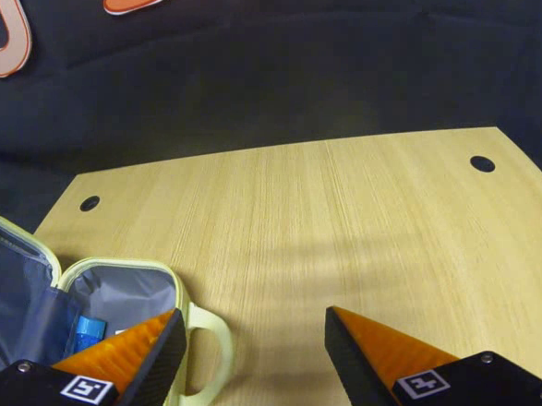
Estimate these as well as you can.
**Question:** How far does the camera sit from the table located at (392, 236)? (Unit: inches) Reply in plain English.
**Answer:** Along the camera's viewing axis, the table located at (392, 236) is 15.9 inches out.

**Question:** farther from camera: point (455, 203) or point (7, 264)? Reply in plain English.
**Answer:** When point (455, 203) and point (7, 264) are compared by camera distance, the farther is point (455, 203).

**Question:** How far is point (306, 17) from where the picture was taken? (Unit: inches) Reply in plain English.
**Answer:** Point (306, 17) sits 14.8 inches from the camera.

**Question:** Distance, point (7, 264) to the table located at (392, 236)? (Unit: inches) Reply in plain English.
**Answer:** As the crow flies, point (7, 264) to the table located at (392, 236) is 23.1 inches.

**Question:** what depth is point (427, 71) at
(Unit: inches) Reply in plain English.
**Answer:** The camera's distance to point (427, 71) comes out to 17.5 inches.

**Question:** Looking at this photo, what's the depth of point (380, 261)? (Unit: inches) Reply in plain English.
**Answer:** The depth of point (380, 261) is 14.9 inches.

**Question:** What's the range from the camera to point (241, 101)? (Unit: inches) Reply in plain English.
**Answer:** Point (241, 101) is at a depth of 20.3 inches.

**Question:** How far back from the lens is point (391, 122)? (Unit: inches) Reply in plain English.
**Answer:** Point (391, 122) appears at a camera distance of 21.7 inches.

